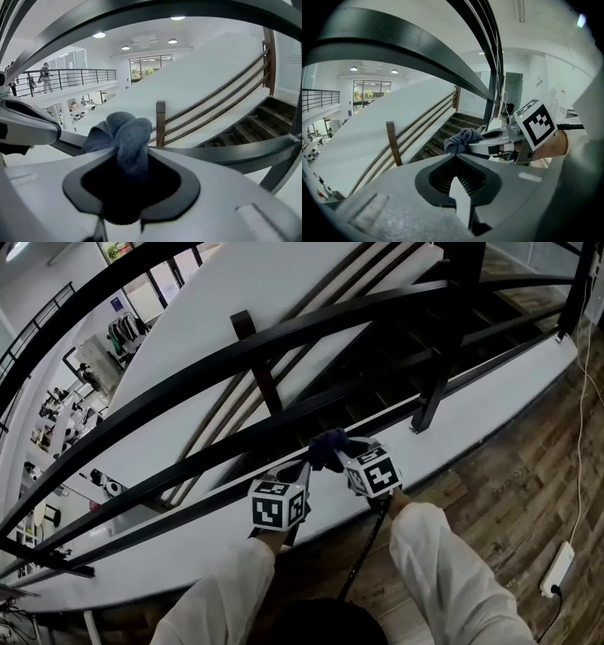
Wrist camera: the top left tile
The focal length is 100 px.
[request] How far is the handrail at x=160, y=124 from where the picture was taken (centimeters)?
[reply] about 159.0 cm
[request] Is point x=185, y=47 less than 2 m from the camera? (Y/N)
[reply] N
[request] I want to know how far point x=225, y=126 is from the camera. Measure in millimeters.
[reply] about 1468 mm
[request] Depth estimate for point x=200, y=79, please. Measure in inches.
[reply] about 51.3 in
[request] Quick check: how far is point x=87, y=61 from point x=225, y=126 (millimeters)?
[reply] about 6080 mm
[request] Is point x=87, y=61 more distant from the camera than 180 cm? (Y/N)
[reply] Y
